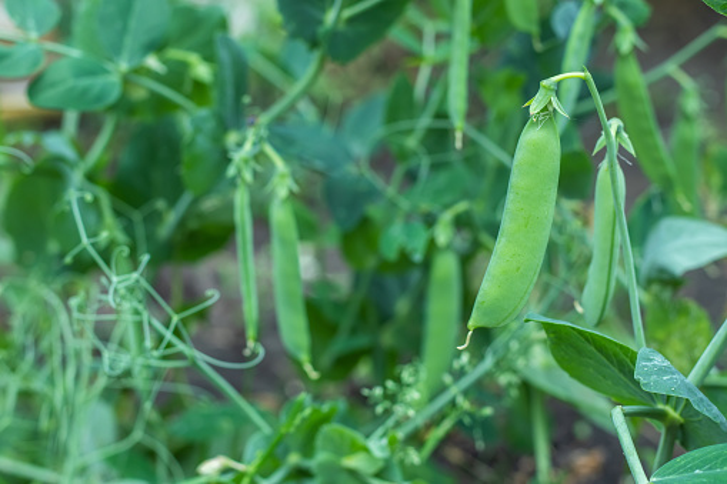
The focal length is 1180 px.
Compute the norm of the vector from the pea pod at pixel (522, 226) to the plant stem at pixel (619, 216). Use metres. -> 0.039
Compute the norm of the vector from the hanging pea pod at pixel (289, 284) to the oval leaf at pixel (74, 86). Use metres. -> 0.152
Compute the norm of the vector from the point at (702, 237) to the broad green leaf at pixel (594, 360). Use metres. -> 0.142
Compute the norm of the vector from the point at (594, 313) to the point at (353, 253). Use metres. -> 0.265
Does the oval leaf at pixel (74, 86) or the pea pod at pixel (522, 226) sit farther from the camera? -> oval leaf
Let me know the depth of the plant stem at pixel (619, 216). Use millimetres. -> 387
